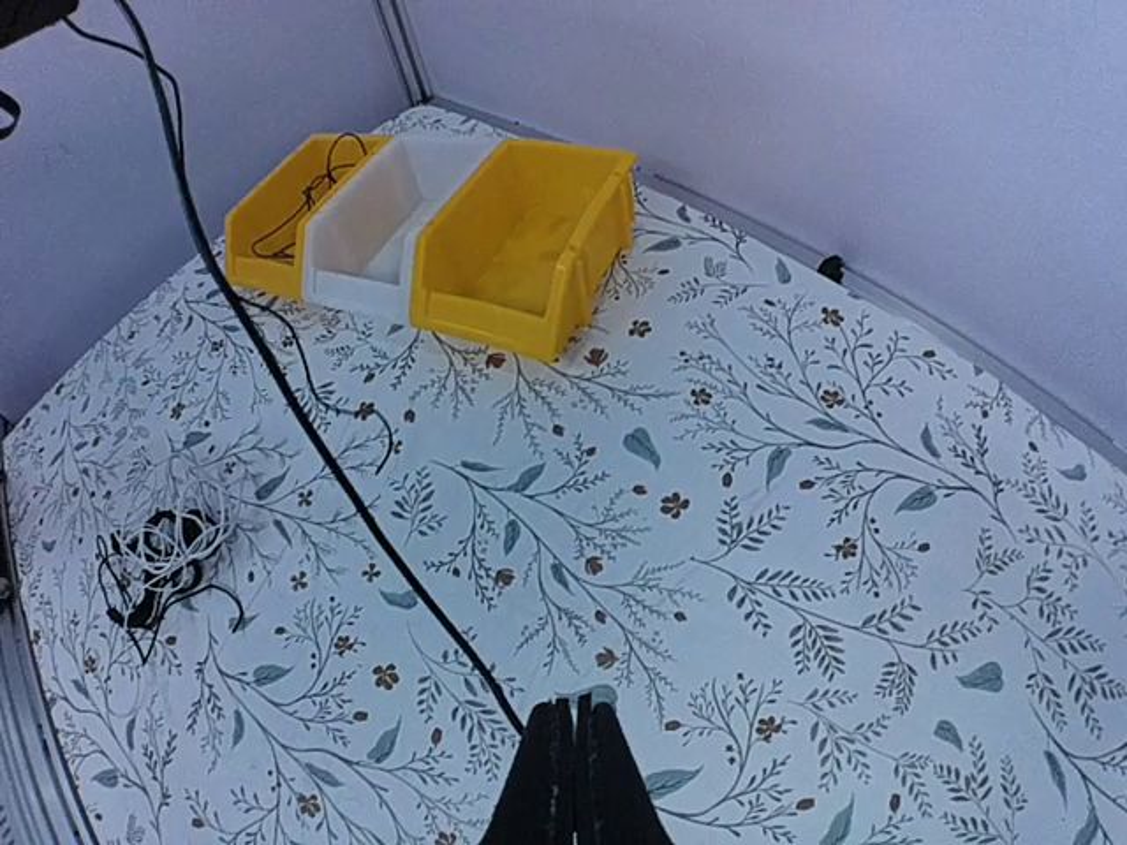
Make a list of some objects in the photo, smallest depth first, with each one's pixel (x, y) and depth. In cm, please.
- white cable bundle: [157, 553]; 36.6 cm
- small black object: [833, 268]; 44.7 cm
- yellow plastic bin: [518, 257]; 49.1 cm
- white plastic bin: [360, 245]; 50.5 cm
- yellow plastic bin: [265, 235]; 52.9 cm

